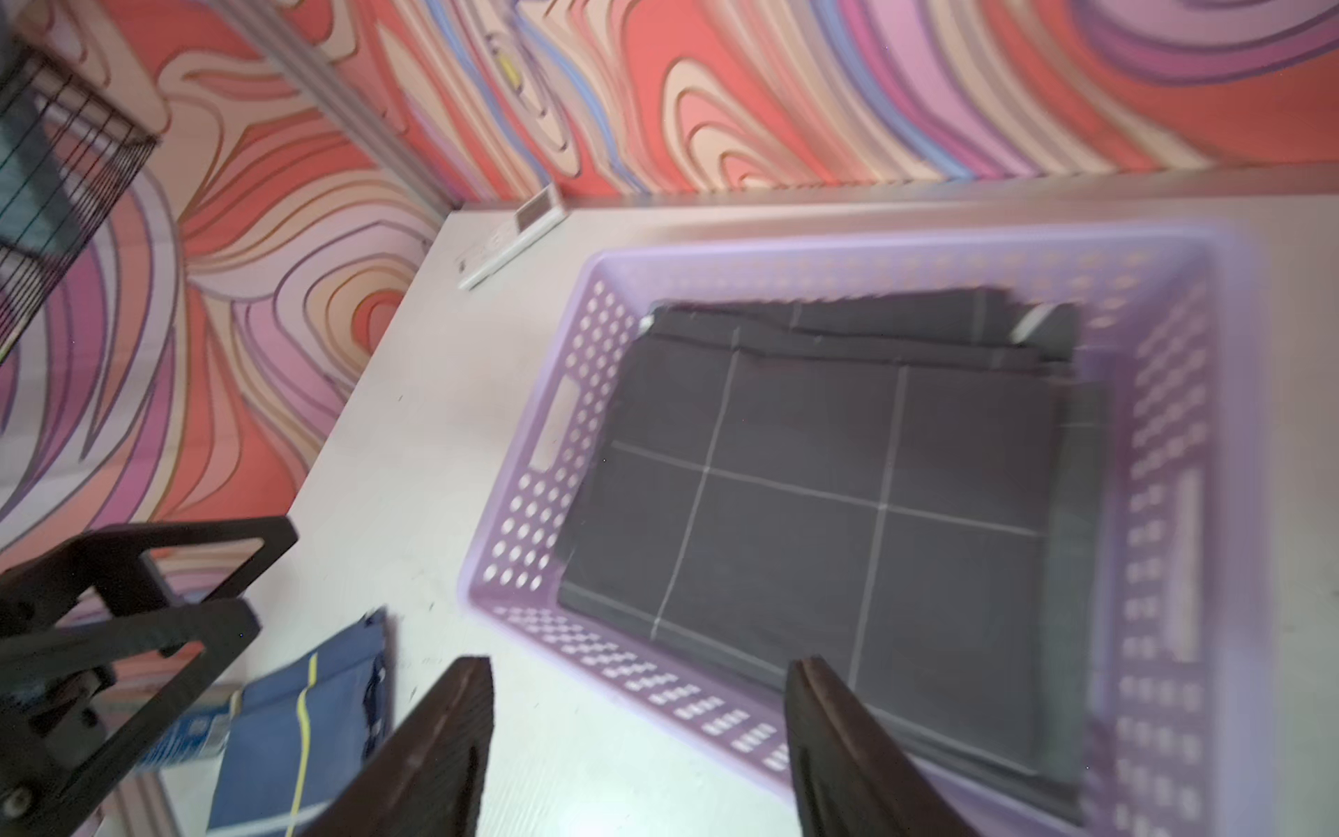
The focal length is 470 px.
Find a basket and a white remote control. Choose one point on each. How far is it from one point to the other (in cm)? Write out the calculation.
Basket: pixel (1178, 739), depth ~ 15.6 cm
White remote control: pixel (541, 213), depth ~ 54.3 cm
Offset across the image ~ 44.0 cm
Depth offset = 54.3 - 15.6 = 38.7 cm
Total distance = sqrt(offset across the image**2 + depth offset**2) = sqrt(44.0**2 + 38.7**2) = 58.6 cm
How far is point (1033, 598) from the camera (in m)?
0.207
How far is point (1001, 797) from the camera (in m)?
0.204
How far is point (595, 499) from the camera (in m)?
0.313
